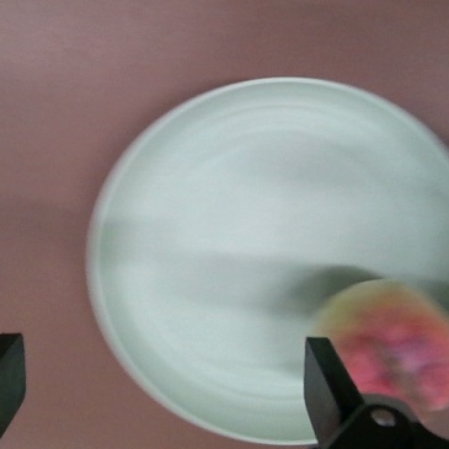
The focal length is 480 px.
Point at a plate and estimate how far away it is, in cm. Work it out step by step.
Position in the image: (274, 193)
Endpoints: (118, 360), (440, 142)
Size in the image = √((440 − 118)² + (360 − 142)²) = 389 px
True size ≈ 23.6 cm
Depth = focal length × true size ÷ size in the image = 480 × 23.6 ÷ 389 = 29.1 cm
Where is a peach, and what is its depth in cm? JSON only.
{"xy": [397, 343], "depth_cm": 24.2}
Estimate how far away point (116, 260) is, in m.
0.30
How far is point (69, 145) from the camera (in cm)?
30.5
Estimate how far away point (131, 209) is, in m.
0.30
